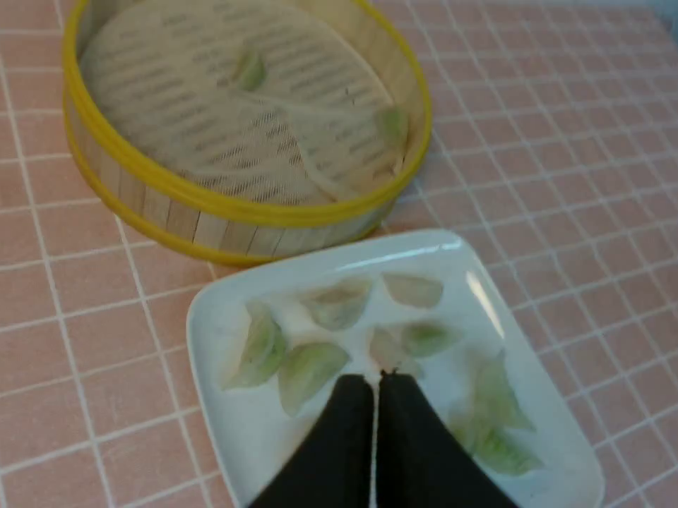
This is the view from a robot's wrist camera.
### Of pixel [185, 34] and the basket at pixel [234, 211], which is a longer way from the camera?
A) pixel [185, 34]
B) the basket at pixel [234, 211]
A)

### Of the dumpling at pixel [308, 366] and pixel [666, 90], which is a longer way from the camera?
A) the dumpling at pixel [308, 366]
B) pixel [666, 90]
B)

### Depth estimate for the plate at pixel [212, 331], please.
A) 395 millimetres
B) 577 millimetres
A)

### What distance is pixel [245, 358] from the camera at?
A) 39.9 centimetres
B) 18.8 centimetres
A)

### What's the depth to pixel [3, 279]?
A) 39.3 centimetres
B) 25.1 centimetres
A)

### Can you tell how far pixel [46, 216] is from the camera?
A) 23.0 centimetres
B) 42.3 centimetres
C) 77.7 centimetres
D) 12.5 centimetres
B)

